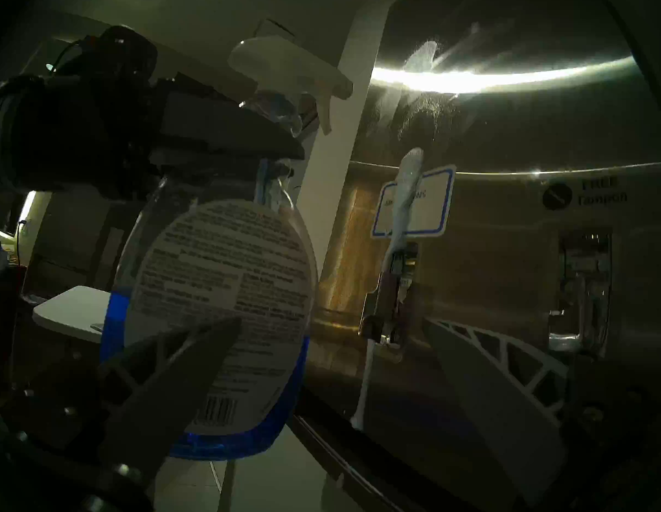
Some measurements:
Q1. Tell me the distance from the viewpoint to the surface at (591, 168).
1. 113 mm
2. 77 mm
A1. 1

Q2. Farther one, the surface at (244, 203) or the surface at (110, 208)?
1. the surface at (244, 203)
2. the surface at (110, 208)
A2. 2

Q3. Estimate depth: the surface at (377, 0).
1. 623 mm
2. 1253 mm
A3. 1

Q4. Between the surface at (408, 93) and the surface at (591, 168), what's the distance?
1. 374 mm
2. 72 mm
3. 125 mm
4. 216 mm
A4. 4

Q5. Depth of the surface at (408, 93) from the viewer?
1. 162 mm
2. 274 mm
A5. 2

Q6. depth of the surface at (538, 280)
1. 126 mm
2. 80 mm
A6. 1

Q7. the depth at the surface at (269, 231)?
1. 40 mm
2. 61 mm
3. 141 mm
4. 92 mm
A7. 3

